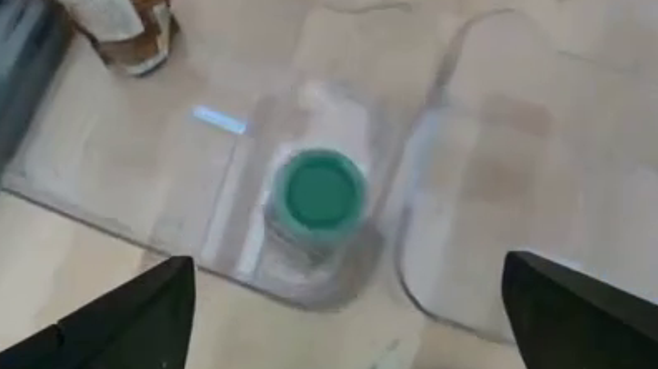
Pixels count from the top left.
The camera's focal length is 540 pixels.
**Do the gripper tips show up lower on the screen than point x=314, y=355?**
no

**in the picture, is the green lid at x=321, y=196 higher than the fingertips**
yes

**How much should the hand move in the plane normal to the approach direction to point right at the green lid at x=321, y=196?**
right by 0.1 in, down by 1.5 in

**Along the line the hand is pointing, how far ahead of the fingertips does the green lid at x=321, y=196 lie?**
approximately 5.2 in

